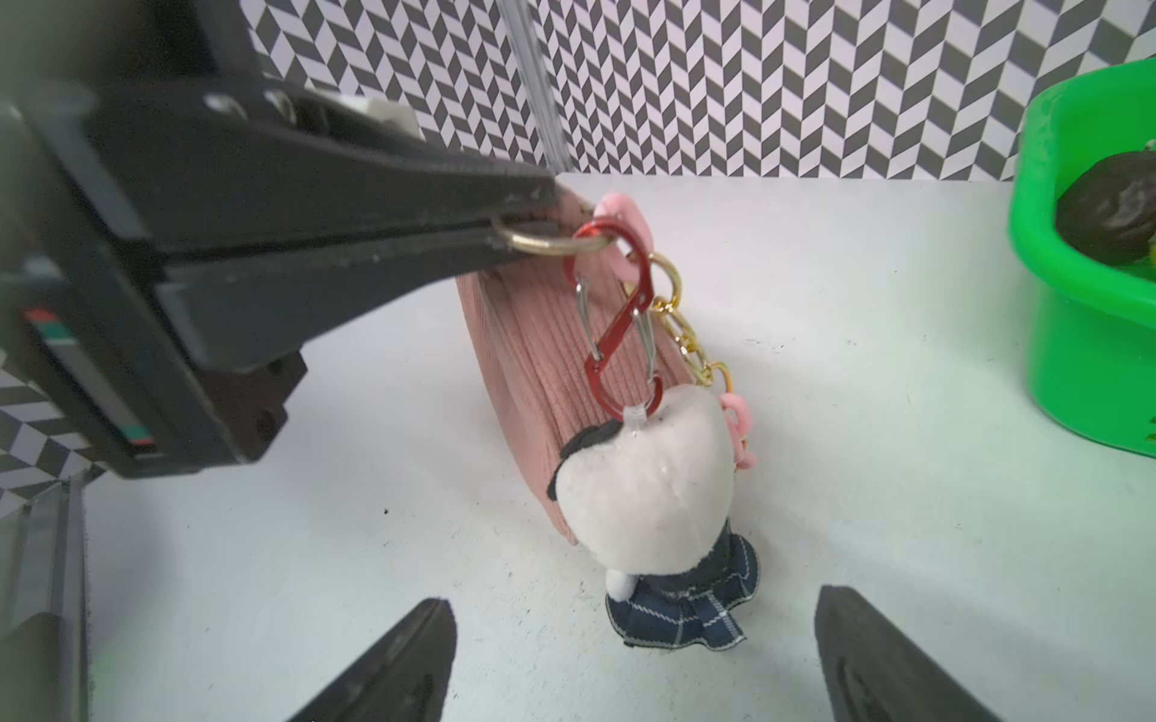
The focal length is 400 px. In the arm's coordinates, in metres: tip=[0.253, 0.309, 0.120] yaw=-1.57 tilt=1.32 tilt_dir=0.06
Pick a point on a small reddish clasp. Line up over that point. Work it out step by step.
Small reddish clasp: at (607, 399)
Spot straight below the gripper: (665, 714)
Error right in the picture ≈ 0.004 m
Error up in the picture ≈ 0.052 m
Picture right, in the arm's axes = (cos(yaw), sin(yaw)) = (cos(-1.57), sin(-1.57)) = (0.001, -1.000)
Picture up, in the arm's axes = (-sin(yaw), cos(yaw)) = (1.000, 0.001)
Move = error right · picture right + error up · picture up = 0.004 · (0.001, -1.000) + 0.052 · (1.000, 0.001) = (0.052, -0.004) m
Goal = tip + move = (0.253, 0.309) + (0.052, -0.004) = (0.305, 0.305) m
Distance to move = √(0.052² + (-0.004)²) = 0.052 m
Lined up to begin with (within 0.02 m)? 0.052 ≥ 0.02, so no
